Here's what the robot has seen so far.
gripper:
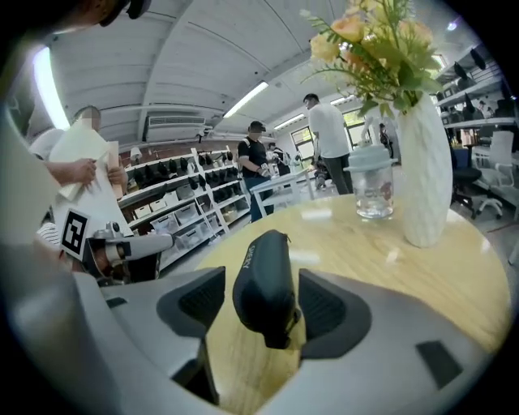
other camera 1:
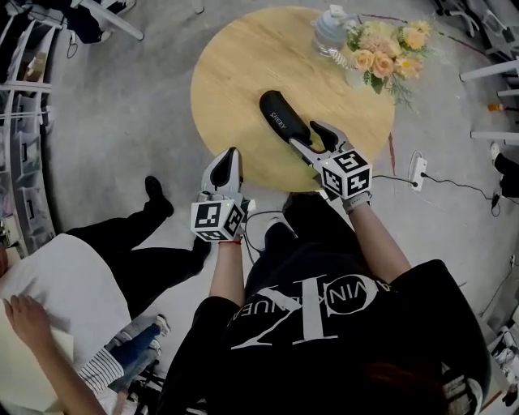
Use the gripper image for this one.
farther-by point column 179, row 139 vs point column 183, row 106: 75cm
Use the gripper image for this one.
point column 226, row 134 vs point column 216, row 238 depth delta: 80cm
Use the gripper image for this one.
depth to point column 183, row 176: 221cm
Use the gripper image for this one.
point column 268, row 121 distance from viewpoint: 415cm
